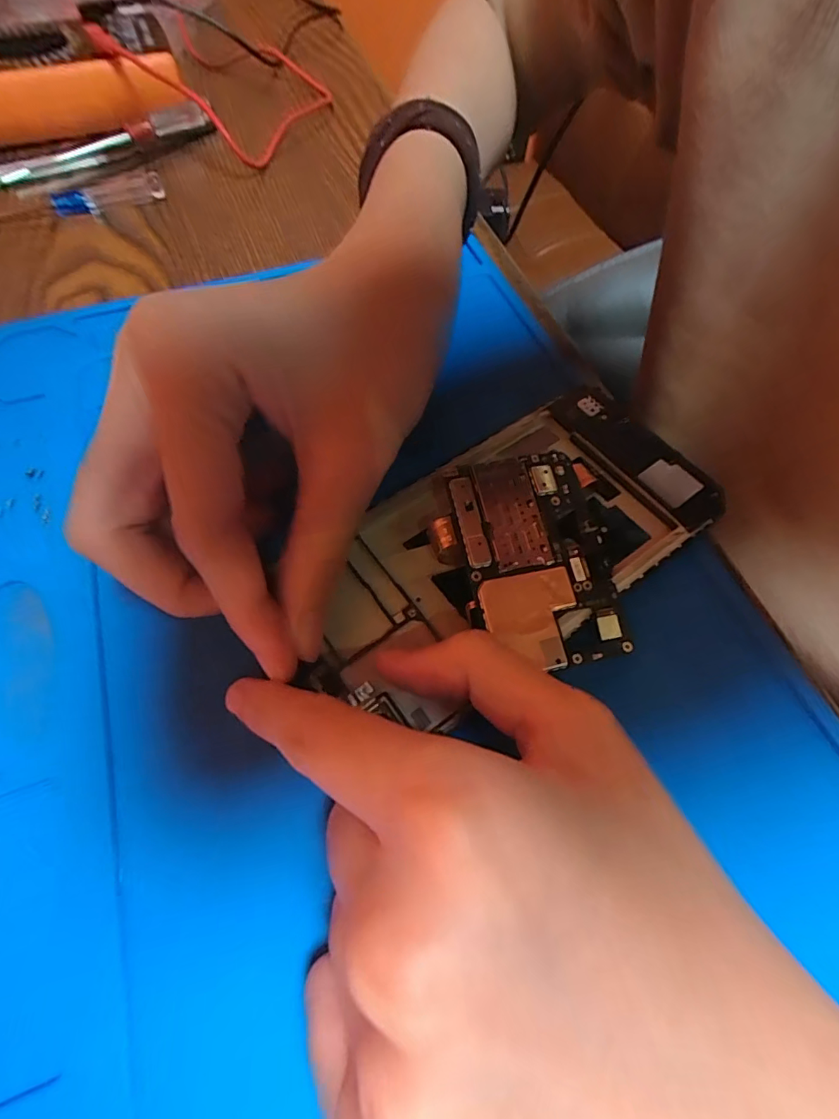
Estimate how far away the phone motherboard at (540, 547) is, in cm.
14.6
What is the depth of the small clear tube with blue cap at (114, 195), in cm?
25.4
